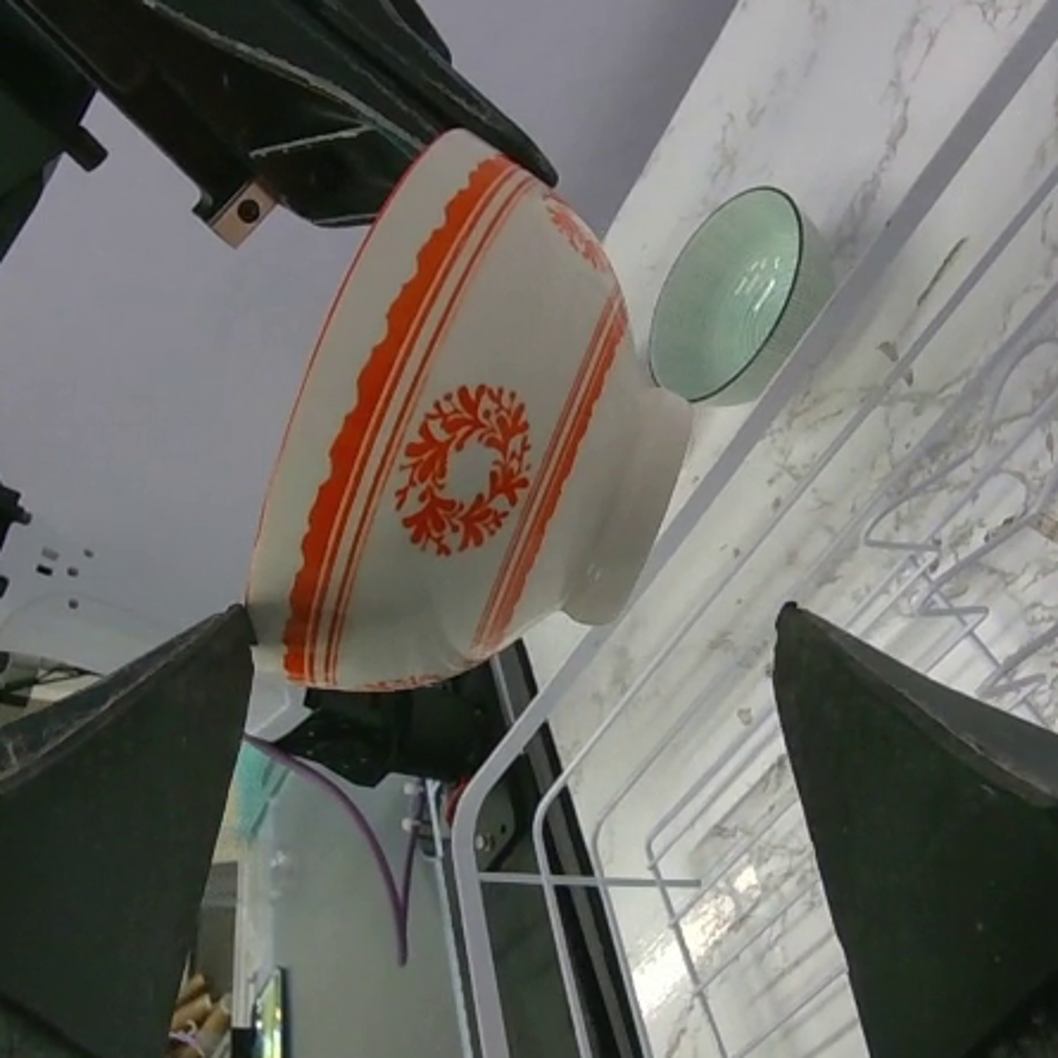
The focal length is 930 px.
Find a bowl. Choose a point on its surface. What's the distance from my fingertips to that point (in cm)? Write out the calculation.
Where the fingertips would meet: pixel (511, 631), depth ~ 14.9 cm
Bowl: pixel (476, 469), depth ~ 14.1 cm
Forward = object depth - fingertip depth = 14.1 - 14.9 = -0.8 cm
Right of the fingertips ~ -0.5 cm
Down from the fingertips ~ -2.6 cm
Total distance = sqrt(forward**2 + right**2 + down**2) = sqrt((-0.8)**2 + (-0.5)**2 + (-2.6)**2) = 2.8 cm
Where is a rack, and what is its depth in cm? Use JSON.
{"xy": [1042, 521], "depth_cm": 33.8}
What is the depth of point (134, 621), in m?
0.507
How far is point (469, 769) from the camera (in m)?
0.637
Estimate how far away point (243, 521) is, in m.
0.906
